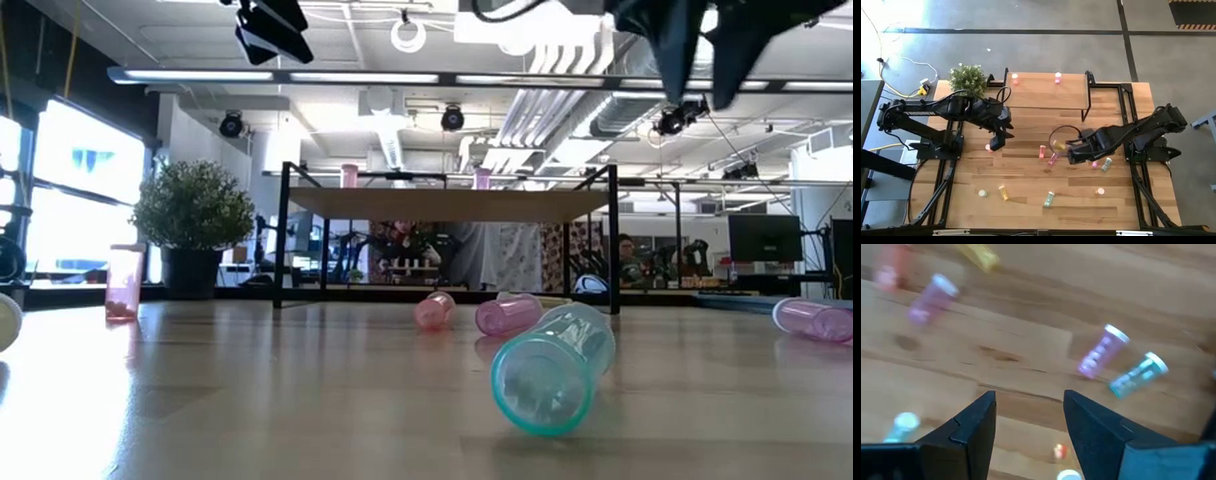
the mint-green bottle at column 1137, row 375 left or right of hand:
Right
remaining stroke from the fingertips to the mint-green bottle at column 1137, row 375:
15 cm
